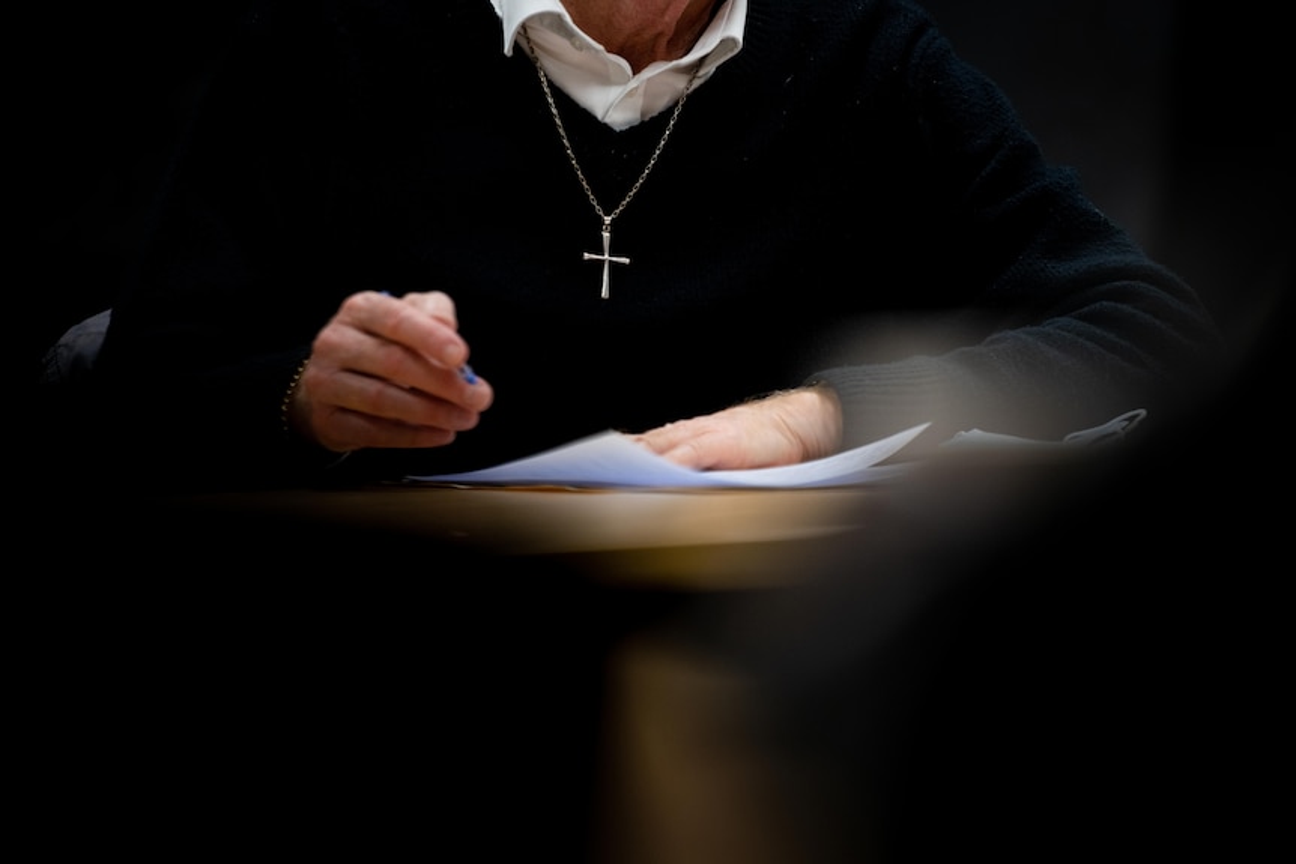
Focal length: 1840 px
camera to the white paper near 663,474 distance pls 91.9 centimetres
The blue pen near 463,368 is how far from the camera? 97.6 centimetres
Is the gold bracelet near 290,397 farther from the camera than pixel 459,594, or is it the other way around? the gold bracelet near 290,397
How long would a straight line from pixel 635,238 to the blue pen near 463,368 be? 46.4 centimetres
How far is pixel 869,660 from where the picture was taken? 77.6 centimetres
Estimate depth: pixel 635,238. 141.6 centimetres
